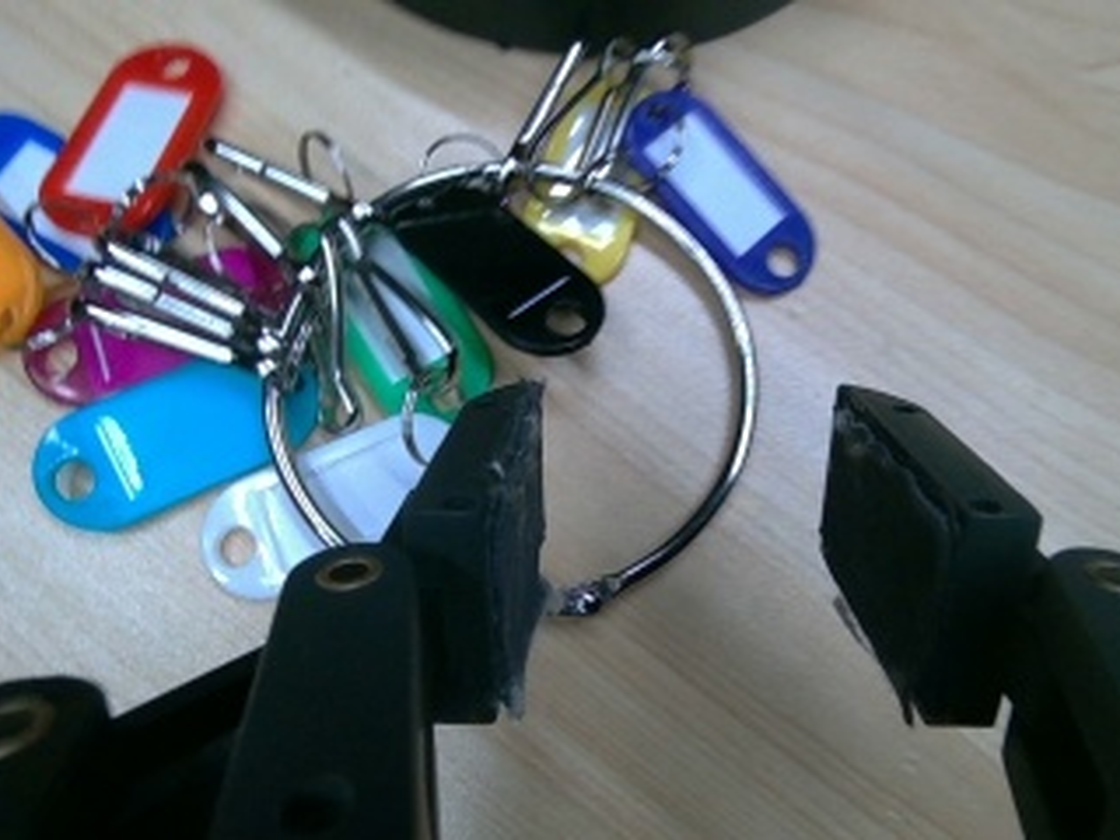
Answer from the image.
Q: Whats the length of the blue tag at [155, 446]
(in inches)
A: 1.5 inches
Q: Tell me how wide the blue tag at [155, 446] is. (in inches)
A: 0.8 inches
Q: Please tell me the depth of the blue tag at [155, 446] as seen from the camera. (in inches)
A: 5.1 inches
